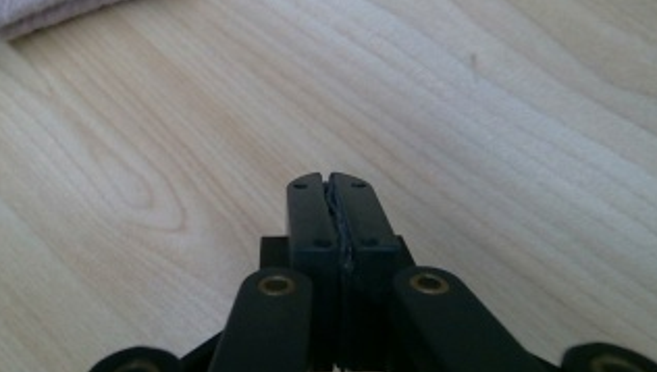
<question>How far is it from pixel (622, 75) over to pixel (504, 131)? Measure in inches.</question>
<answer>1.6 in</answer>
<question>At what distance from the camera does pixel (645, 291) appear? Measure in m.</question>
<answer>0.142 m</answer>
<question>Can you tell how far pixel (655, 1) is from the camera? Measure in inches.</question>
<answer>6.0 in</answer>
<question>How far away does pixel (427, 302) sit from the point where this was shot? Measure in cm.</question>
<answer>6.7 cm</answer>
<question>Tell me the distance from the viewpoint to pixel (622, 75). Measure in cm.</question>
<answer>15.0 cm</answer>
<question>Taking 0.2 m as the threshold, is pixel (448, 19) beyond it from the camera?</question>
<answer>nope</answer>
